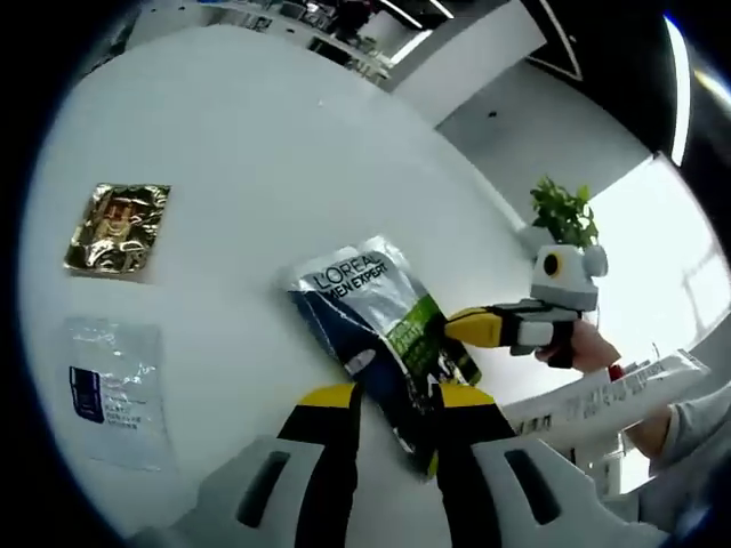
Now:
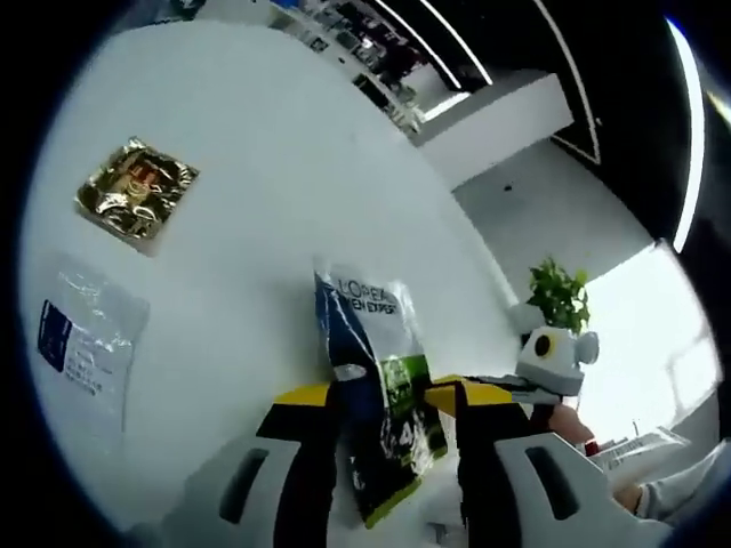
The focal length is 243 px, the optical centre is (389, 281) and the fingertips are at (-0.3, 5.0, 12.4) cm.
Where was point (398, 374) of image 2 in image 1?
[407, 334]
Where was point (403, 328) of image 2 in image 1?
[398, 278]
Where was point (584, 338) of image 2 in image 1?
[591, 252]
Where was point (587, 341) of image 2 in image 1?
[594, 255]
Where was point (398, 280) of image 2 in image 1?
[379, 234]
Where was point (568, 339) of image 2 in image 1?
[575, 255]
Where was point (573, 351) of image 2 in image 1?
[582, 266]
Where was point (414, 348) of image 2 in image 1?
[416, 293]
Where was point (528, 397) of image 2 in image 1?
[546, 317]
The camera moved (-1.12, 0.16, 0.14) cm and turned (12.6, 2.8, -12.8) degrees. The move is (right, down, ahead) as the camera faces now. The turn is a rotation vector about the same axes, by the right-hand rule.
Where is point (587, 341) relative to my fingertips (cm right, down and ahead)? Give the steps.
In image 1: (594, 255)
Lens distortion: too large to triangulate
Estimated depth ≈ 18.2 cm
Right of the camera ≈ 20.4 cm
Down from the camera ≈ 6.2 cm
From the fingertips = (right, down, depth) − fingertips = (20.4, 6.2, 18.2) − (-0.3, 5.0, 12.4) = (20.7, 1.2, 5.8) cm
Is that point where the fingertips would close? no
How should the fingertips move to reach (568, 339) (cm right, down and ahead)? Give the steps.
In image 1: (575, 255)
Lens distortion: too large to triangulate
Estimated depth ≈ 19.2 cm
Right of the camera ≈ 18.1 cm
Down from the camera ≈ 5.9 cm
From the fingertips = (right, down, depth) − fingertips = (18.1, 5.9, 19.2) − (-0.3, 5.0, 12.4) = (18.4, 0.9, 6.8) cm
Is that point where the fingertips would close? no
